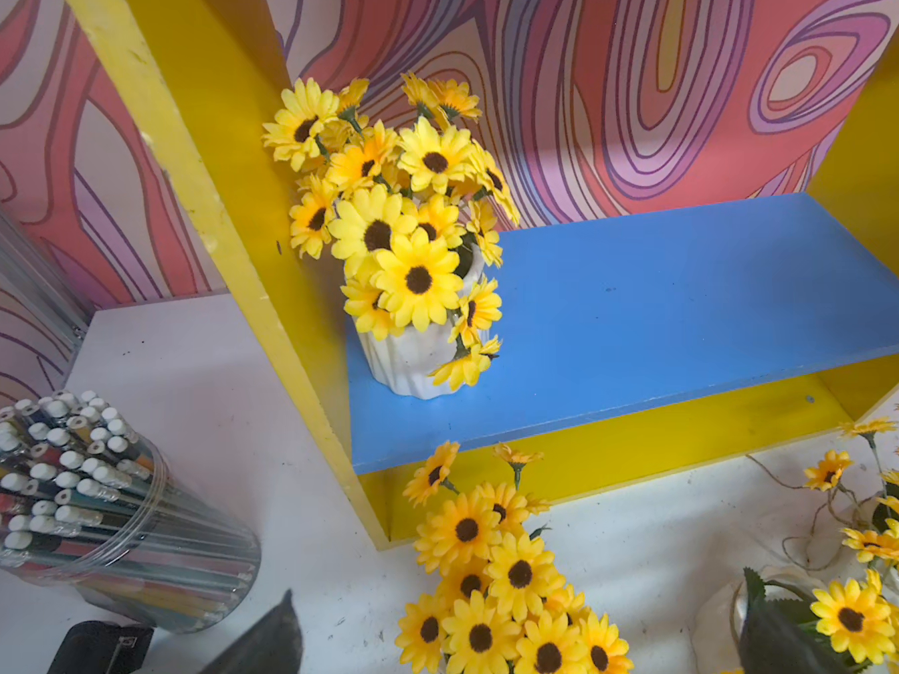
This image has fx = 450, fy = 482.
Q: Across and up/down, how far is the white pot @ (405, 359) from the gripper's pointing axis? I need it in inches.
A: Left: 2.7in; down: 1.1in.
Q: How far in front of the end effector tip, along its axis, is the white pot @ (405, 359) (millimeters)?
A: 190mm.
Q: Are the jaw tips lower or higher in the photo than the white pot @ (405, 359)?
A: Lower.
